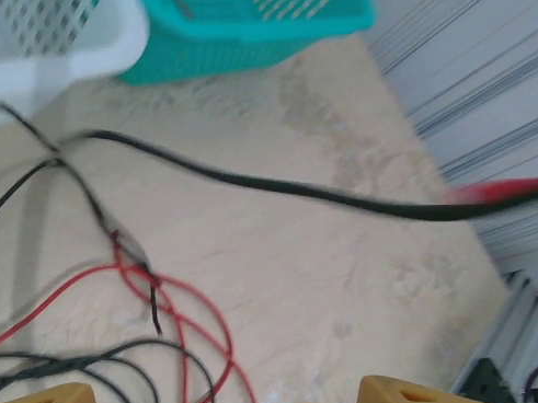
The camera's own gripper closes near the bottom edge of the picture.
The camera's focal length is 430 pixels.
Input: what in-plane offset gets the end effector aligned with the white basket at pixel (49, 35) in the wrist cam view
(in inches) Count right and down as positive.
Output: (-4.3, -2.8)
Input: Can you tell me the distance from the gripper's fingers to the teal basket at pixel (213, 27) in inches?
Output: 9.3
Input: How far must I push the gripper forward so the fingertips line up with the white basket at pixel (49, 35) in inches?
Output: 8.9
